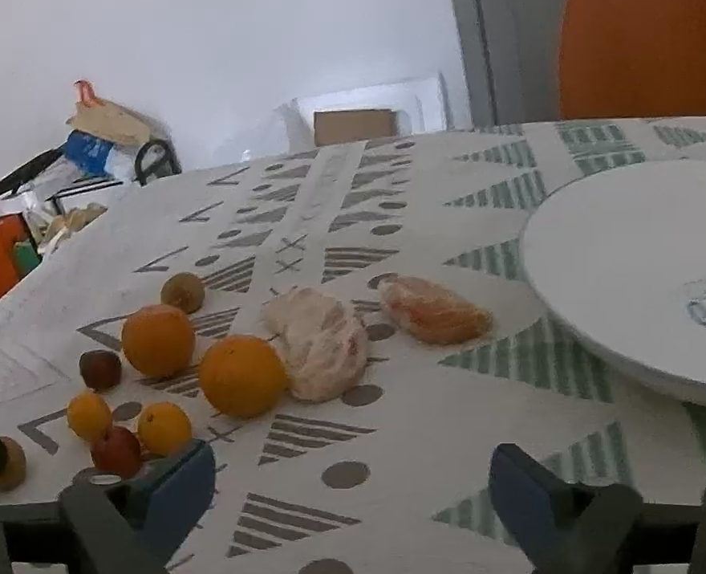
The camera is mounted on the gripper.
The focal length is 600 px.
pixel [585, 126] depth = 509 mm
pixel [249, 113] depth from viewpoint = 1870 mm
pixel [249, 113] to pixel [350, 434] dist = 1769 mm
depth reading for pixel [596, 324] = 247 mm
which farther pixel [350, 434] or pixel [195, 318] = pixel [195, 318]
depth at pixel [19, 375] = 346 mm
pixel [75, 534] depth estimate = 73 mm
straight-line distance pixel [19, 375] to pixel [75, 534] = 327 mm
